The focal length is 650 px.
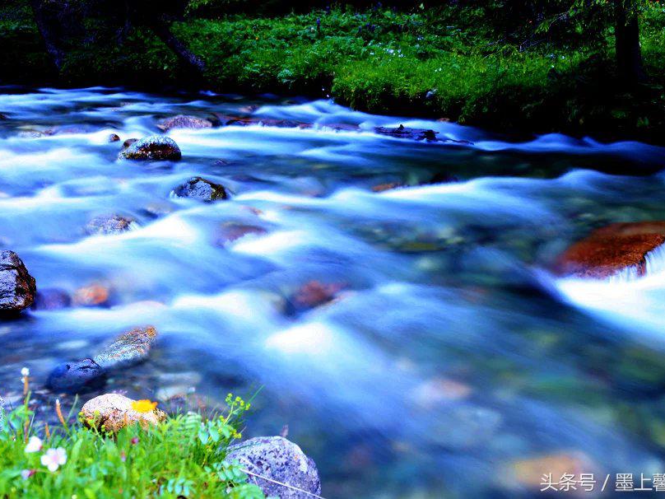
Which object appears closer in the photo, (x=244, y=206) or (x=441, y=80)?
(x=244, y=206)

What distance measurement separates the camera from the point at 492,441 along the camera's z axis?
3.22 meters

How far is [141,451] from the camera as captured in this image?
6.66 feet

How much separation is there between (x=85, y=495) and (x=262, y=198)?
18.8 feet

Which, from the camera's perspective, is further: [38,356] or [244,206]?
[244,206]

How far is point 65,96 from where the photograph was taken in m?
14.3

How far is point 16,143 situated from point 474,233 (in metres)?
7.01

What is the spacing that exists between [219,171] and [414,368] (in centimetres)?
524

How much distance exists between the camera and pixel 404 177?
324 inches

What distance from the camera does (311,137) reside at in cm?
1073

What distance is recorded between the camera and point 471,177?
826cm

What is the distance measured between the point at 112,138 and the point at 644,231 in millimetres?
7598

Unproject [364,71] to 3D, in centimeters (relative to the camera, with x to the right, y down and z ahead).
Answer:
(63, -352, 1283)

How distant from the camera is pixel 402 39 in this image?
16.2 m

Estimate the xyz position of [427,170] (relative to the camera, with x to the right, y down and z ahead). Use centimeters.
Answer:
(124, -103, 850)

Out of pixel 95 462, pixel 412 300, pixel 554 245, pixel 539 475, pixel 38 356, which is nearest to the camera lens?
pixel 95 462

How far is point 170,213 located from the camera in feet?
22.0

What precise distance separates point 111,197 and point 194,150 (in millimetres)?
2630

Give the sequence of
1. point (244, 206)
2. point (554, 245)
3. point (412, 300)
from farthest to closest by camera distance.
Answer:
point (244, 206) > point (554, 245) > point (412, 300)

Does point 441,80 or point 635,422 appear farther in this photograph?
point 441,80

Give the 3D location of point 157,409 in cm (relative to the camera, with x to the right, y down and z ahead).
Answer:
(-87, 80, 323)

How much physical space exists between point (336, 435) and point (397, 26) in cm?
1554

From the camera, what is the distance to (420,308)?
4724mm
